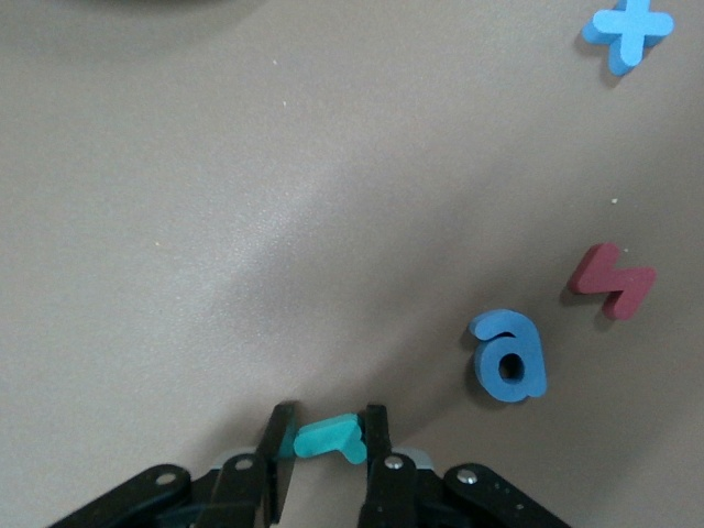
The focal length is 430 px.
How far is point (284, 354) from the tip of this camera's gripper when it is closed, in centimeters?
3.5

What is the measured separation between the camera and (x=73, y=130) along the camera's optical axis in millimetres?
156

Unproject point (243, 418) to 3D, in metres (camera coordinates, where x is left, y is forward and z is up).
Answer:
(0.041, 0.157, -0.055)

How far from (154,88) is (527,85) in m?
0.140

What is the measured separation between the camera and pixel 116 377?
0.156 metres

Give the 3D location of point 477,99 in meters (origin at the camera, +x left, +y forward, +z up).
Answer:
(-0.046, 0.161, 0.064)

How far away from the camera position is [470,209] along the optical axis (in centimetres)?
16.0

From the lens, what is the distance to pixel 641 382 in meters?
0.163

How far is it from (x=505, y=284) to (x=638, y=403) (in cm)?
7.0

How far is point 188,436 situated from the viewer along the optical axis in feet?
0.514

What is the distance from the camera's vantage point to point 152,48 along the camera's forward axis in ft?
0.514

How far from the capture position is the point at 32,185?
155 millimetres

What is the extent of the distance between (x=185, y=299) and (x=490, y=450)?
0.128 m

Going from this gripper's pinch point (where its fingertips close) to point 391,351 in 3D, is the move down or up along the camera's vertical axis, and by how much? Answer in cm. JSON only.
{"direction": "up", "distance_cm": 3.1}

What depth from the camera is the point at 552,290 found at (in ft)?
0.531

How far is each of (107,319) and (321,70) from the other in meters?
0.122

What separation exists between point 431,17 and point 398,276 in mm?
99

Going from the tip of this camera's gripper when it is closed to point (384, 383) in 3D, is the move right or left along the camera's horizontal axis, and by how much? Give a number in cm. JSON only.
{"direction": "right", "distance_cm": 2.1}

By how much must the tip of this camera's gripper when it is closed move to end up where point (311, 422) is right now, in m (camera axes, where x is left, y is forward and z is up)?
(0.006, -0.006, 0.005)

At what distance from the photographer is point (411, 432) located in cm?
16.0

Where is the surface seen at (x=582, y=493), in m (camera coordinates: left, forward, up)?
(-0.087, 0.162, -0.086)

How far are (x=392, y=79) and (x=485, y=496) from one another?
140 millimetres
